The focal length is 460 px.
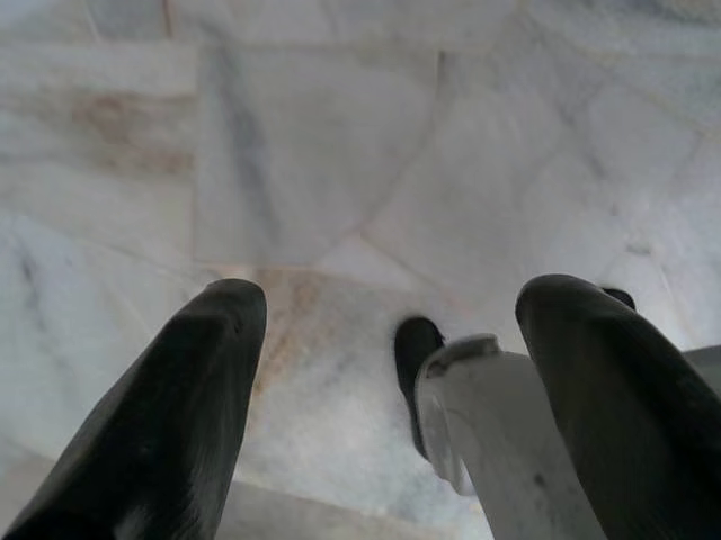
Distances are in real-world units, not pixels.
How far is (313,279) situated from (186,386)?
1.907 ft

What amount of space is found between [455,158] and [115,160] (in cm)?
48.6

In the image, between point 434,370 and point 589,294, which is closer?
point 589,294

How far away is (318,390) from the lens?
64.1 centimetres

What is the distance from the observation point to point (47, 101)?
2.144 ft

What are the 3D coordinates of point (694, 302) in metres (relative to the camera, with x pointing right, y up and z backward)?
(0.457, -0.047, -0.627)

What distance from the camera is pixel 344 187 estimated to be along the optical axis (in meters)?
0.637

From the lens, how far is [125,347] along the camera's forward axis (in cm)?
65.4

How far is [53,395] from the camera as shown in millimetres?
661

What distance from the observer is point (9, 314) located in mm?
660

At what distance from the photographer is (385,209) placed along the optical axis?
0.635 metres

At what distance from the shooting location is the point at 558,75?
2.056 feet

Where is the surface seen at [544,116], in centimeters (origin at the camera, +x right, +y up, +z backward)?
(24.9, 21.1, -62.8)

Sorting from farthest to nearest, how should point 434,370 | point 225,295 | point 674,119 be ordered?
point 674,119
point 434,370
point 225,295

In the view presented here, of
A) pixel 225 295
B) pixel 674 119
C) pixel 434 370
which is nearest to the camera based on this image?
pixel 225 295

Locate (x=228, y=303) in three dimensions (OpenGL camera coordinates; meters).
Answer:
(-0.025, -0.006, -0.082)

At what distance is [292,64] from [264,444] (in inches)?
21.32

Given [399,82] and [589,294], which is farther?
[399,82]

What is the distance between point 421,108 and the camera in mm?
633

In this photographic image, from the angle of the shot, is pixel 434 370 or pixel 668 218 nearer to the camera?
pixel 434 370

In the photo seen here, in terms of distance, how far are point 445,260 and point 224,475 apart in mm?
578

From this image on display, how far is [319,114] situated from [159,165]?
241 millimetres

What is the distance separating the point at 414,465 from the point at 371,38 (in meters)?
0.603
